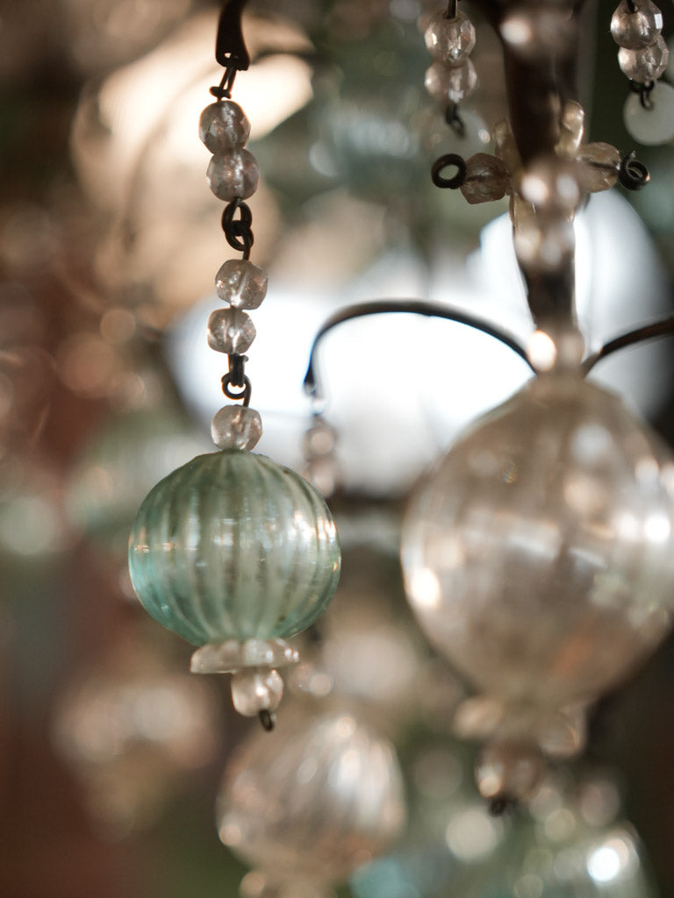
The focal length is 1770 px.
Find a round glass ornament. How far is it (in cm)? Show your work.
Pixel: (236, 566)
Endpoints: (213, 452), (265, 709)
Apparent size = √((265 - 213)² + (709 - 452)²) = 262 px
True size ≈ 5.0 cm
Distance from the camera = focal length · true size / apparent size = 1770 · 5.0 / 262 = 33.8 cm
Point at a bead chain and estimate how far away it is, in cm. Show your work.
Pixel: (234, 274)
Endpoints: (229, 67), (240, 446)
Apparent size = √((240 - 229)² + (446 - 67)²) = 379 px
True size ≈ 7.2 cm
Distance from the camera = focal length · true size / apparent size = 1770 · 7.2 / 379 = 33.6 cm
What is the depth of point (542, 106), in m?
0.335
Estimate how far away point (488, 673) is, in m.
0.338
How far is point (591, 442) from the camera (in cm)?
32.6
